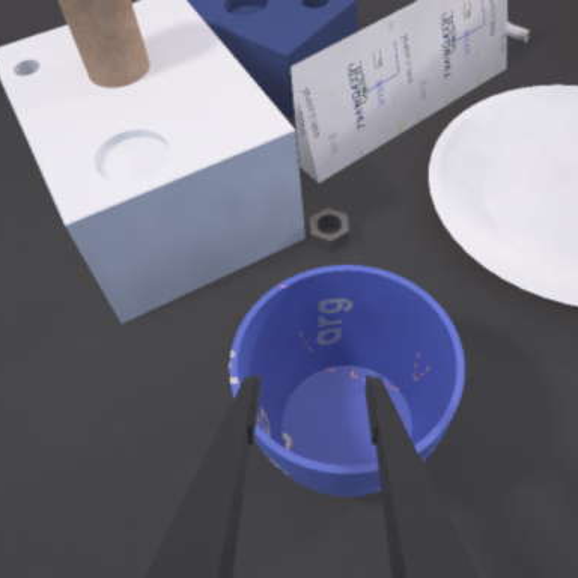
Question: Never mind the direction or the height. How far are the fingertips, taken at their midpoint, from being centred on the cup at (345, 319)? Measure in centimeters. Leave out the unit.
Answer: 2.2

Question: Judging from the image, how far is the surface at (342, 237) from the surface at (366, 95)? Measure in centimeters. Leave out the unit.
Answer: 7.0

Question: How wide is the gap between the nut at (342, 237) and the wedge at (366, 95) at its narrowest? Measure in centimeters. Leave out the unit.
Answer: 2.4

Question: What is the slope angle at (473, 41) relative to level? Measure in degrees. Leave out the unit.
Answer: 75

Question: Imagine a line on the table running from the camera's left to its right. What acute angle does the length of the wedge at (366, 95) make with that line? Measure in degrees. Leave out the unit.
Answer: 37

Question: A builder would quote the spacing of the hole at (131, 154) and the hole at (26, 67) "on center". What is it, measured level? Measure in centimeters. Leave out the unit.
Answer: 7.3

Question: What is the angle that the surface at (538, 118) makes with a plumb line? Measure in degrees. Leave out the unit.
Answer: 68

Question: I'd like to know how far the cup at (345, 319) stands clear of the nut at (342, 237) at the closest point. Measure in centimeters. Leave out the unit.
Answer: 5.0

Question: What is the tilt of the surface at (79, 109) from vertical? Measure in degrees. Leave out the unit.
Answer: 90

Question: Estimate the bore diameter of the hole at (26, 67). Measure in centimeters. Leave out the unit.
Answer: 1.1

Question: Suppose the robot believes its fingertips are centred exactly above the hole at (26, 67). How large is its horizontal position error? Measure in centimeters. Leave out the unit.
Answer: 18.9

